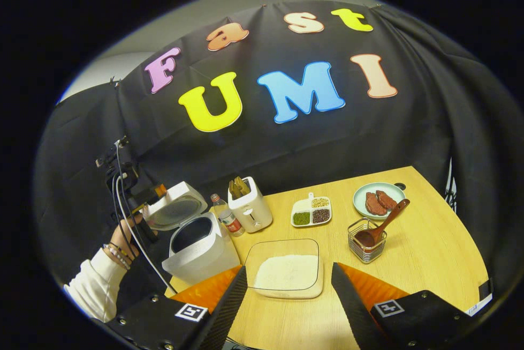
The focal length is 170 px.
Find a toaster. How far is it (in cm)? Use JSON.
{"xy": [250, 206], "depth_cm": 61.9}
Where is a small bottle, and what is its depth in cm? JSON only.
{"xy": [226, 217], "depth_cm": 63.8}
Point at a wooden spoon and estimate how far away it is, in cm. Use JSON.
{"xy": [396, 211], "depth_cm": 31.8}
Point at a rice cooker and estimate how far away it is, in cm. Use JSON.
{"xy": [194, 246], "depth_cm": 42.5}
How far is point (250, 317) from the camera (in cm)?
36.6
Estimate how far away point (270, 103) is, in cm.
66.9
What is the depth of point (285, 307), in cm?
37.4
